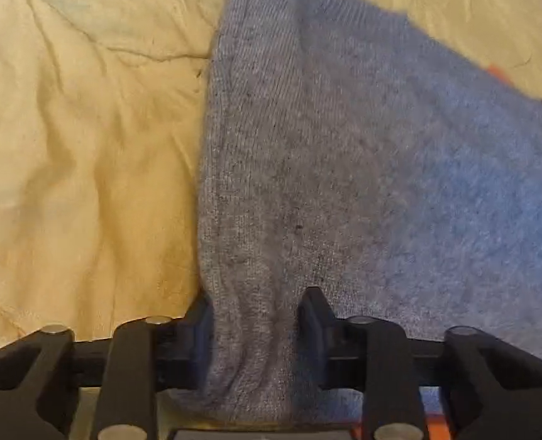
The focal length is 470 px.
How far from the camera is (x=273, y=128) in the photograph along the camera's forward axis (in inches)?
7.45

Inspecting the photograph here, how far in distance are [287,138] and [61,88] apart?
98 millimetres

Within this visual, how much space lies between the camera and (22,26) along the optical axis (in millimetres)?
185

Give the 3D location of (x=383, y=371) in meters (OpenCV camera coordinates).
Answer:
(0.020, 0.027, 0.079)

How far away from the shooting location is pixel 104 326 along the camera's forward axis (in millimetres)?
145

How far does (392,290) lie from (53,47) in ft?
0.59

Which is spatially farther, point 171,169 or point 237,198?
point 171,169

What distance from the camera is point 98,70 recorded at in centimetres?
19.3

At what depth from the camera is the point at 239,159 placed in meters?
0.17

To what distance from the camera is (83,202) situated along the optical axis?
0.16 m

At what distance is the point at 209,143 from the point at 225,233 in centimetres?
4.3

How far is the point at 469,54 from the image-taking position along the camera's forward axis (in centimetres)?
37.1

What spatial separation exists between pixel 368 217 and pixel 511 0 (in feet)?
1.71

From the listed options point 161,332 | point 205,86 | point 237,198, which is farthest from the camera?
point 205,86

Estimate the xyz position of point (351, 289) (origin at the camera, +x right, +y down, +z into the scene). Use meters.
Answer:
(0.029, 0.025, 0.168)

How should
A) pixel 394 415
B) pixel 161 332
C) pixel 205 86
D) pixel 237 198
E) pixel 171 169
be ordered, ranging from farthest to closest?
pixel 205 86, pixel 171 169, pixel 237 198, pixel 161 332, pixel 394 415

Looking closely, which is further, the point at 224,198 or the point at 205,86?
the point at 205,86

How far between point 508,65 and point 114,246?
408 millimetres

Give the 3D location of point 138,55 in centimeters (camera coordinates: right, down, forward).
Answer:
(-6.3, -7.8, 20.9)

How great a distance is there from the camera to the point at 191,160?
18.9 centimetres

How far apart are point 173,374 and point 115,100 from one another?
0.13 m

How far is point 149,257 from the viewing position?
16.3 cm
